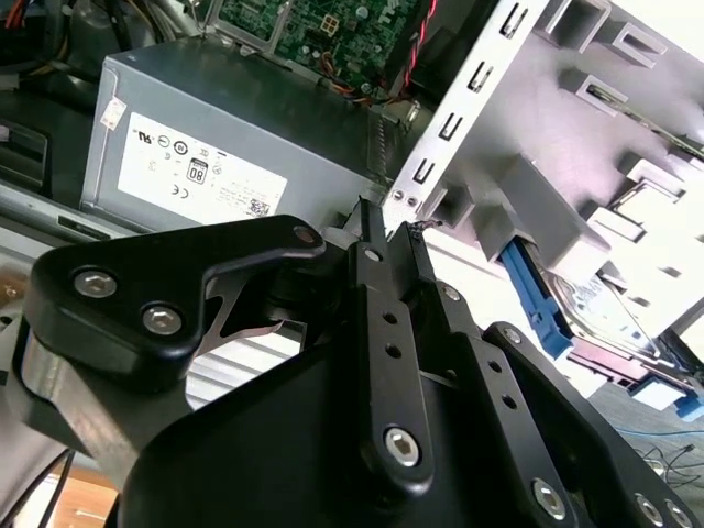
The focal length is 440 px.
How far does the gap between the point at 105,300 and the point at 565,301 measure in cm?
28.9

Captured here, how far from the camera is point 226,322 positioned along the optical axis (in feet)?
0.329

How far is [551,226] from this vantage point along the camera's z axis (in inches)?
10.46

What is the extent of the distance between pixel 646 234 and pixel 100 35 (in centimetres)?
46.8

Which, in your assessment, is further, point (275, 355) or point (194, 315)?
point (275, 355)

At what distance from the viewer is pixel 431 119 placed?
0.181 meters

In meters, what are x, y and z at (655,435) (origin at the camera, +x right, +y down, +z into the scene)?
(1.219, 0.695, 1.725)

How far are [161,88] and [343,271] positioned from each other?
5.37 inches

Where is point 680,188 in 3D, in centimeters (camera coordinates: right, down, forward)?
(26.9, -6.0, 35.2)

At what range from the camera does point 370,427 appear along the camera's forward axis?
0.063 meters

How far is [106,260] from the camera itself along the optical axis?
0.076 m

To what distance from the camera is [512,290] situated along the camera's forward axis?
0.434m

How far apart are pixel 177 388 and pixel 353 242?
6.6 centimetres

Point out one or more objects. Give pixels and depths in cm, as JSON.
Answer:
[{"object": "disk", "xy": [604, 315], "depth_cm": 30.2}]

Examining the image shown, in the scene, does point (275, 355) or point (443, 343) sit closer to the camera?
point (443, 343)

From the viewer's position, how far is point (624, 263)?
404mm

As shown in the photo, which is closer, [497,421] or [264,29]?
[497,421]

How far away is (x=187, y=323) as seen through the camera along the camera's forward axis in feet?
0.235
